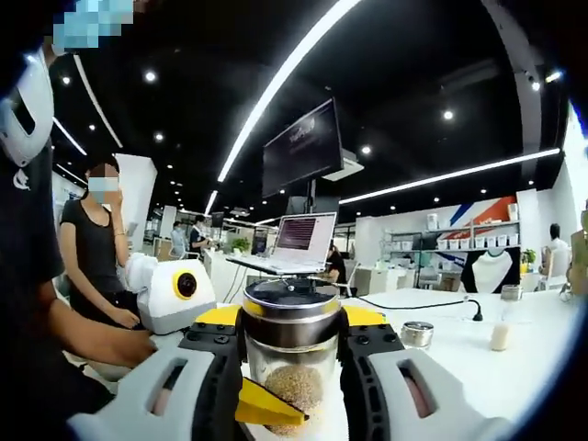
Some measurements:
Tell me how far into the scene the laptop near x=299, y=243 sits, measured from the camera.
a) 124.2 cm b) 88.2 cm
b)
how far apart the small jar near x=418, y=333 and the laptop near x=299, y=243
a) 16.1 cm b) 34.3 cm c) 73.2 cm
c)
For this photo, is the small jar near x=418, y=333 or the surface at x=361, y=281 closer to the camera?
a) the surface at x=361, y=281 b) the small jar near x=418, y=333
b)
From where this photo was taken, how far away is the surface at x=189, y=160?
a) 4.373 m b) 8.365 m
a)
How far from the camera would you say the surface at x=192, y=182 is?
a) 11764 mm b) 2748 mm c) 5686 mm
c)
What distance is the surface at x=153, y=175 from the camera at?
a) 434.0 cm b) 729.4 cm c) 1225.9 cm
a)
